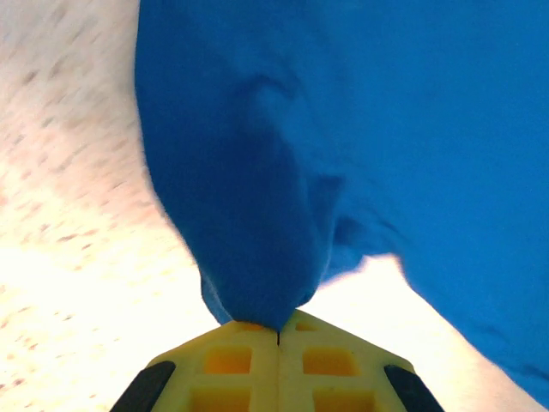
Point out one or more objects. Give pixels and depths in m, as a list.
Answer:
- table (69, 284): 0.153 m

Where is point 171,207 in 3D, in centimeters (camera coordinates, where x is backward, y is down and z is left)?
(-15.8, 0.1, 4.9)

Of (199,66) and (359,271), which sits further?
(359,271)

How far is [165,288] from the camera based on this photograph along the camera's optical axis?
175 mm

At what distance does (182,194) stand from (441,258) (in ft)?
0.687

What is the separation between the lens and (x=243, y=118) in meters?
0.164

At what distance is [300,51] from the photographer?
173mm

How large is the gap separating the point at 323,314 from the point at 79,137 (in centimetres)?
17.8

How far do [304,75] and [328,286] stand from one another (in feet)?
0.438

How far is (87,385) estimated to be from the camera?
0.168 m

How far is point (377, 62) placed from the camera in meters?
0.195

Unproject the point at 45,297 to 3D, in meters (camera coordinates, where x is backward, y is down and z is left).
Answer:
(-0.150, 0.042, 0.104)

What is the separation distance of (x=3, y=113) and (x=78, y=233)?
5.6 cm

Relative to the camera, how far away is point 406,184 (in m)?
0.229

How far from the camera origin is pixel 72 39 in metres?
0.134

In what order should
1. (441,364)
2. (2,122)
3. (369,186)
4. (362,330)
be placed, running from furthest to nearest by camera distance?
(441,364) > (362,330) > (369,186) > (2,122)

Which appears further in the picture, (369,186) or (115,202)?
(369,186)

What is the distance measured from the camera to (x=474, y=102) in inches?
8.93
